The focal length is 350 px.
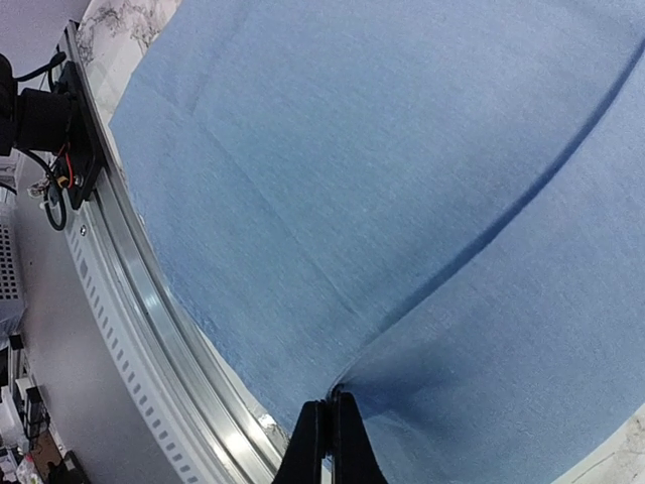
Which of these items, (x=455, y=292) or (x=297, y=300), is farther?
(x=297, y=300)

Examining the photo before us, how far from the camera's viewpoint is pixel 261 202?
16.7 cm

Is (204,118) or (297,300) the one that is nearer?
(297,300)

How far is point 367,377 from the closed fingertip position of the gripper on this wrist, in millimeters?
49

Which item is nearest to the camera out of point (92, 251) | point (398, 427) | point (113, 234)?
point (398, 427)

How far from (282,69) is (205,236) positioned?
9.9cm

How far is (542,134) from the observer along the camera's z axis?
0.344ft

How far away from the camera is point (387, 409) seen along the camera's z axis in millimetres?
134

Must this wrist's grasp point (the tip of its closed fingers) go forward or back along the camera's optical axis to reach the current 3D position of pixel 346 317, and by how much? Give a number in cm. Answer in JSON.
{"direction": "forward", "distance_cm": 5.2}

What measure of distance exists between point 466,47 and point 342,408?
5.41 inches

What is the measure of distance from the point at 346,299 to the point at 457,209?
0.194ft

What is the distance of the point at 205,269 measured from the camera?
186mm

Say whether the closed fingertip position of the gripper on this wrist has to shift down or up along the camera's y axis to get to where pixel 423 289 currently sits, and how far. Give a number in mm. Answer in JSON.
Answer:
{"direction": "up", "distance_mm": 32}

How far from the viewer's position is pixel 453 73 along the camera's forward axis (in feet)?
0.395

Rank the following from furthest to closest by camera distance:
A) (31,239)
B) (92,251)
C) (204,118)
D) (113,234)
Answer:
(31,239) → (92,251) → (113,234) → (204,118)

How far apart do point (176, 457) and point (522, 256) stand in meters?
0.270

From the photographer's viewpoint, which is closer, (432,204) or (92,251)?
(432,204)

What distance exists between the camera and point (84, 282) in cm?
28.0

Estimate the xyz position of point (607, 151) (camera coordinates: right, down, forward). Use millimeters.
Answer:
(106, -32, 92)

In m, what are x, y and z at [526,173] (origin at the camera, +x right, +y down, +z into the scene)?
(0.077, -0.024, 0.109)

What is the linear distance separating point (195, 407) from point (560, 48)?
27.7 centimetres

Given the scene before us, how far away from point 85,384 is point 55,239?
0.544ft

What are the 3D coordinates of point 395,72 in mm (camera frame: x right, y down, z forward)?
(34, -71, 133)

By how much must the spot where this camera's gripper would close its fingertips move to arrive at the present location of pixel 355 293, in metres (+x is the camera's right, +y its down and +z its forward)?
(0.016, -0.029, 0.050)

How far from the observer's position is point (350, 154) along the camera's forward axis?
144 mm

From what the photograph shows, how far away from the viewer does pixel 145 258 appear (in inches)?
8.78

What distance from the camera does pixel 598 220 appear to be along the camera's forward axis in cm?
9.5
